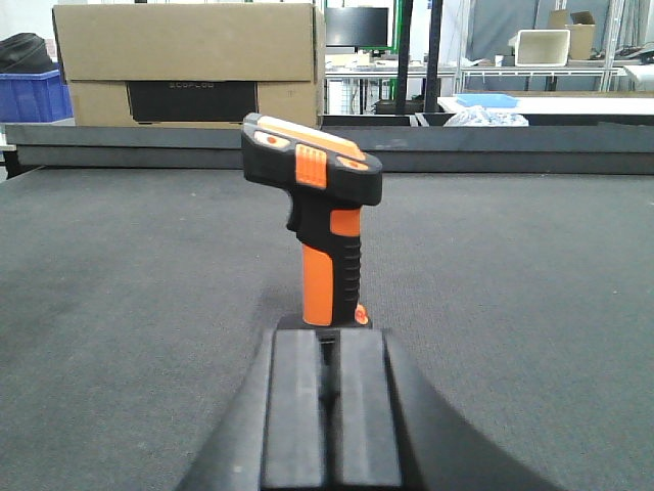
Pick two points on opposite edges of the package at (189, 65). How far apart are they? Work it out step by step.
True span ≈ 48.5 cm
Edge pixels: (62, 65), (323, 65)
Apparent span = 323 - 62 = 261 px
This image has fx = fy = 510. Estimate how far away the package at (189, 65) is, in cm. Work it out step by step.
Depth = focal length * true span / apparent span = 510 * 48.5 / 261 = 94.8 cm
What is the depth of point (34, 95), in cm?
163.3
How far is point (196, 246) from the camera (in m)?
0.626
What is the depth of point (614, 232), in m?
0.653
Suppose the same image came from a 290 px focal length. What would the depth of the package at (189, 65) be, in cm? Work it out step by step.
Depth = focal length * true span / apparent span = 290 * 48.5 / 261 = 53.9 cm
